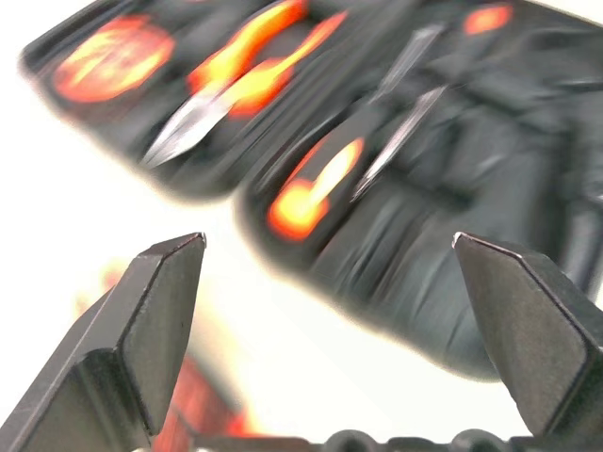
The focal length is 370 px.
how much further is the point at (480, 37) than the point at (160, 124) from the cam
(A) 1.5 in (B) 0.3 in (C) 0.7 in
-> A
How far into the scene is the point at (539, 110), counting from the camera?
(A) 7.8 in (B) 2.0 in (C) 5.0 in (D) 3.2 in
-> A
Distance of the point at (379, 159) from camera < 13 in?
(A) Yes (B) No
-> A
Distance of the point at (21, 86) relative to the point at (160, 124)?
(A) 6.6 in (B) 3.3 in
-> B
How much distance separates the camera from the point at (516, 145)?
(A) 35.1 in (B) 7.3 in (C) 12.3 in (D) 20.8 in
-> B
